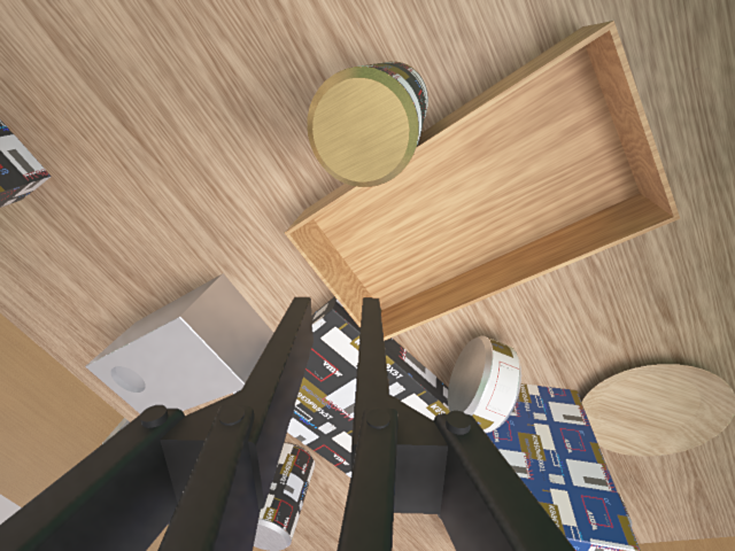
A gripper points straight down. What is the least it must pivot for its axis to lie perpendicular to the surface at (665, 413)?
0 deg
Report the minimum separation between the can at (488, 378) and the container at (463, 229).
0.06 m
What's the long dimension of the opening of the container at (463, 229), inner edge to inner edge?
0.24 m
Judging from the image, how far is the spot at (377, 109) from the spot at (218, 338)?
0.28 m
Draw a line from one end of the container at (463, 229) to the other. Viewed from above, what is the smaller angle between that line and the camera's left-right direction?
35 deg
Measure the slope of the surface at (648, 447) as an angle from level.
27 deg
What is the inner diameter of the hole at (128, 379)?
0.04 m
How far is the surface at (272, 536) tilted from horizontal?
1 deg
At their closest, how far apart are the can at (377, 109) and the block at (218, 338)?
0.22 m
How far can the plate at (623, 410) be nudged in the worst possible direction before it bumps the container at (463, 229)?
0.16 m
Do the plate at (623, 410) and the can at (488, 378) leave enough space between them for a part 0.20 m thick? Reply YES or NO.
NO
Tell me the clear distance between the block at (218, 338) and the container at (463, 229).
0.13 m
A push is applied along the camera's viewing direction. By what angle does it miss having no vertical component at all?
58 deg
